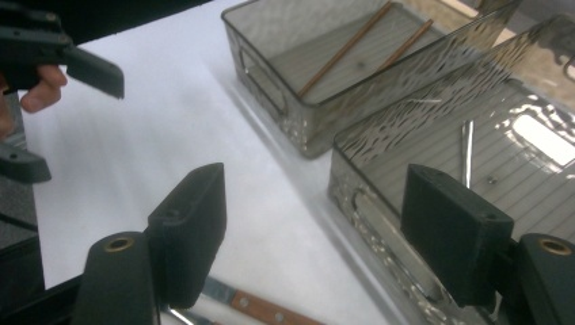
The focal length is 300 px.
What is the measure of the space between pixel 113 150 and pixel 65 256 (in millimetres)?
106

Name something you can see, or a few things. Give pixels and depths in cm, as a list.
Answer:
- silver utensil [467,152]: 27.7 cm

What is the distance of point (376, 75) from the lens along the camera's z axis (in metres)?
0.231

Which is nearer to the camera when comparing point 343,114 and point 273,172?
point 343,114

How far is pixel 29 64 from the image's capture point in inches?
7.67

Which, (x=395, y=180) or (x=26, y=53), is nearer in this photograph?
(x=26, y=53)

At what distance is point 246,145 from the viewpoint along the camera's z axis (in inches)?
11.61

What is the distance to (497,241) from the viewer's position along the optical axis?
0.212ft

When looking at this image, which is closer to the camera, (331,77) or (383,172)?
(383,172)

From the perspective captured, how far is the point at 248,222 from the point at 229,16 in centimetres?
20.1

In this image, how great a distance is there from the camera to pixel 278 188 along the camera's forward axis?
268 mm

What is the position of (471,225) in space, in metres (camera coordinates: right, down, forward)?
(0.042, 0.014, 0.067)

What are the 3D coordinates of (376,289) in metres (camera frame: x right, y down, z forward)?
(0.068, 0.095, 0.220)

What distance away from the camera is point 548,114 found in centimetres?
29.6

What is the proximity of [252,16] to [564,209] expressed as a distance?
13.21 inches

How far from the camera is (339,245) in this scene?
0.239m

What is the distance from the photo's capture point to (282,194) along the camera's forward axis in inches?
10.45

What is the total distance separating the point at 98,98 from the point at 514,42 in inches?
16.65
